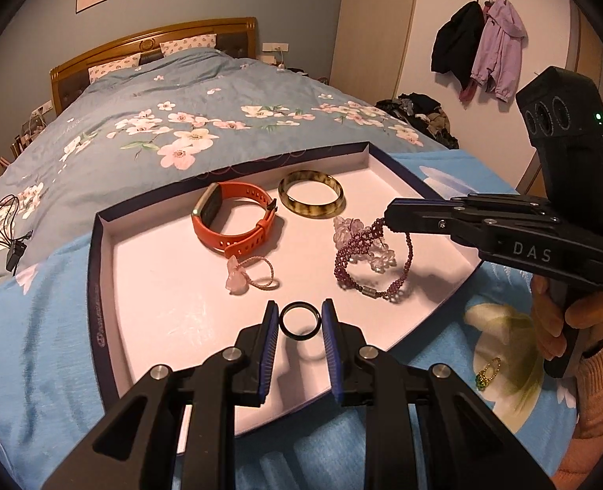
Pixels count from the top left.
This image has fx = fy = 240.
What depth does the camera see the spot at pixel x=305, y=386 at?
Roughly 4.7 inches.
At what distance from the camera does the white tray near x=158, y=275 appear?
Around 6.1 inches.
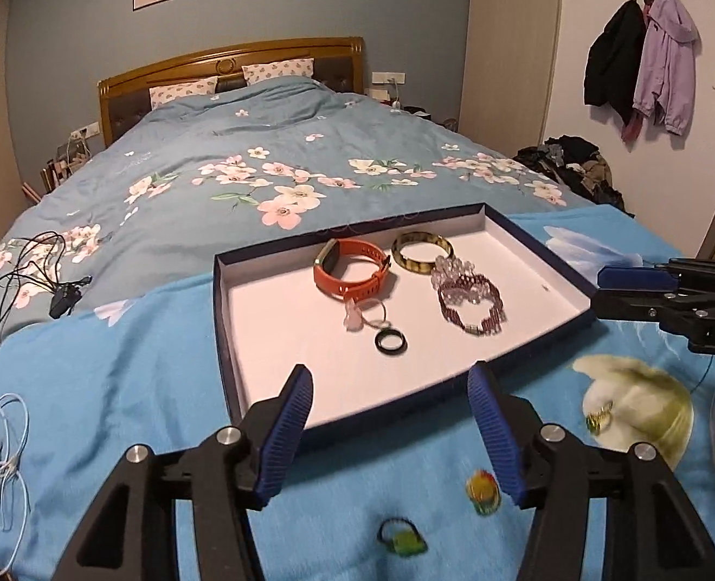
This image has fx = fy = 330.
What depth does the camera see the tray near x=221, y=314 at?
Roughly 9.4 inches.
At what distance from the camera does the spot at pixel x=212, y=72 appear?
Around 62.7 inches.
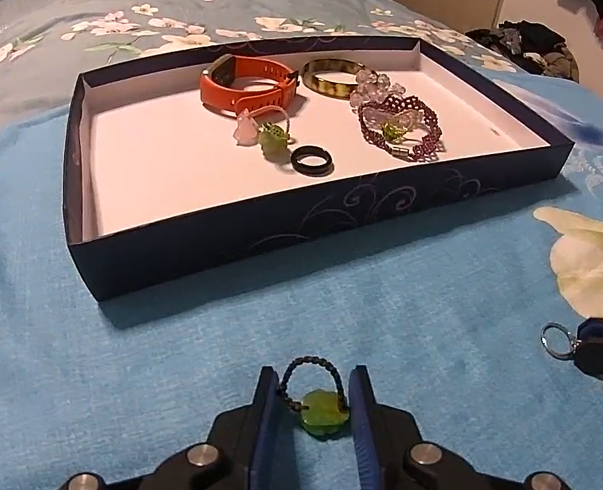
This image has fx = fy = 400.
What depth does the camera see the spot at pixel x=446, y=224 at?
Roughly 7.6 inches.
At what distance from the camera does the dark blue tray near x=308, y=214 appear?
Around 6.4 inches.
